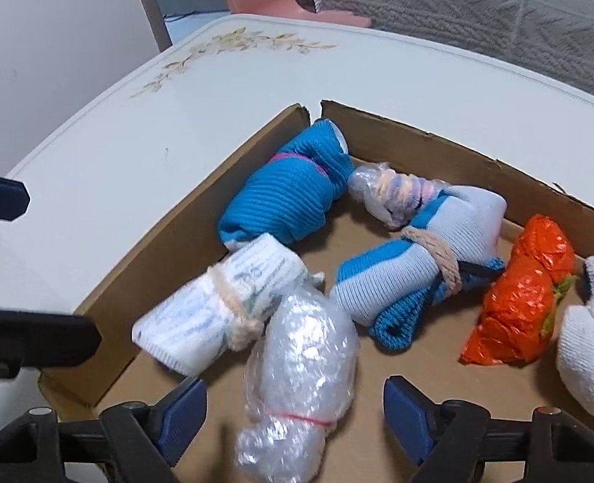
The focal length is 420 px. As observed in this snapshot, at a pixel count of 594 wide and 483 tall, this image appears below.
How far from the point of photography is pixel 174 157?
0.311m

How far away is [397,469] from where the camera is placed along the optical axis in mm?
153

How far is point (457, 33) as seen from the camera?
0.781 metres

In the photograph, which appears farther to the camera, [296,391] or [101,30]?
[101,30]

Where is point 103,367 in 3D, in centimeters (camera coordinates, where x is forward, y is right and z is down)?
(18.9, -9.7, 6.1)

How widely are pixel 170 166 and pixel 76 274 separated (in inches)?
4.12

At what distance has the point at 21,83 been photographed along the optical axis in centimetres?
84.5

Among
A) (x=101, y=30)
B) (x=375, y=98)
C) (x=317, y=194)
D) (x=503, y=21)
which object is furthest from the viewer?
(x=101, y=30)

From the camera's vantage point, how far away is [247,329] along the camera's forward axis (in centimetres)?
17.8

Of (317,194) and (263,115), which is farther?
(263,115)

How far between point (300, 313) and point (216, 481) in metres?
0.083

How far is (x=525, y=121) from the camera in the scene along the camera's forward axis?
279mm

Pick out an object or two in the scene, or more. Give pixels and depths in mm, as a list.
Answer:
- shallow cardboard box (440, 145): 212 mm

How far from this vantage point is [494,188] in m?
0.202

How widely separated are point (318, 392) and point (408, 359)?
2.09 inches

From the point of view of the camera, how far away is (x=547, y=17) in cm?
63.0

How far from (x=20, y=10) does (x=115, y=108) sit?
2.523 feet

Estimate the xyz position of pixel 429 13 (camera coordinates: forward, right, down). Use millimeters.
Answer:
(788, 277, -496)
